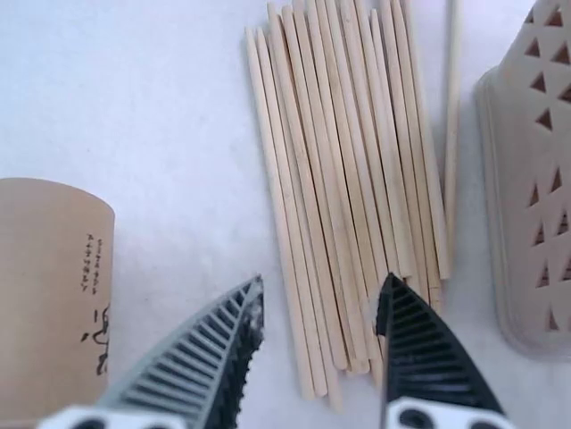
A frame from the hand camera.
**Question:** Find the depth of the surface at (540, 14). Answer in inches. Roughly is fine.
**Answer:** 6

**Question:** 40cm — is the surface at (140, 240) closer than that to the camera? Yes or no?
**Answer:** Yes

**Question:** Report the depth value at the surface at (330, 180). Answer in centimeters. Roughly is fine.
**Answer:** 19

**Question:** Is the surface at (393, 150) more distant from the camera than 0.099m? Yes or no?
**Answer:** Yes

